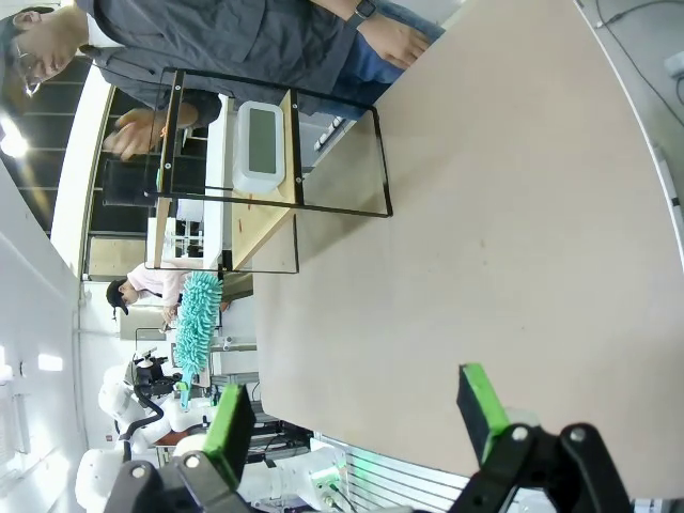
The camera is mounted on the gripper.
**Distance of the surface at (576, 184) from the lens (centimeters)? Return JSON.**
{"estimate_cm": 31.7}

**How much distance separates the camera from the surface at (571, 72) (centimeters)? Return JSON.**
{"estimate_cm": 30.8}

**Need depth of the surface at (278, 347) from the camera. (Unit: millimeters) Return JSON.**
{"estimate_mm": 1058}

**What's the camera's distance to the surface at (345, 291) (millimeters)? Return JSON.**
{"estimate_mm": 719}

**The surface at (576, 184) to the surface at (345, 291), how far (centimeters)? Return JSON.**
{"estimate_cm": 47.5}

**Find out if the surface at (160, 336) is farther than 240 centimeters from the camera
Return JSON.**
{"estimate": true}

